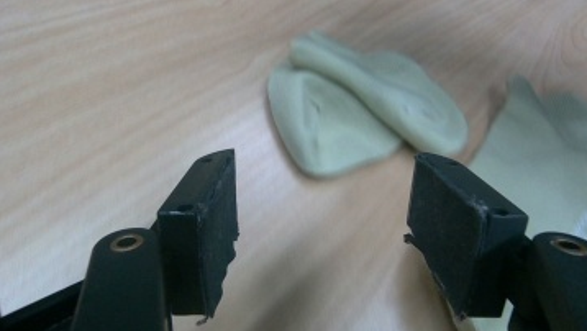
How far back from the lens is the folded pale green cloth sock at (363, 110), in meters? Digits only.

0.191

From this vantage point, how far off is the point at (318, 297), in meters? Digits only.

0.132

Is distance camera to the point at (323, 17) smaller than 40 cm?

Yes

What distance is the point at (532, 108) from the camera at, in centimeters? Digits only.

19.5

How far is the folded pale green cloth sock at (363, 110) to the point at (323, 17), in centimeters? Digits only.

8.2

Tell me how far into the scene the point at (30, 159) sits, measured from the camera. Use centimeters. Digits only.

14.3

